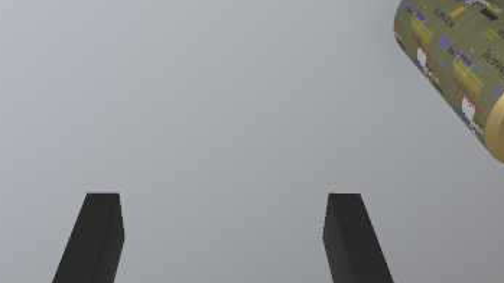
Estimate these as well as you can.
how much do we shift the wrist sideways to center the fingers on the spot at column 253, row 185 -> right 2.2 centimetres
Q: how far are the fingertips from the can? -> 16.4 centimetres
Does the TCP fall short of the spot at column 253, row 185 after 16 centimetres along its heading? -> yes
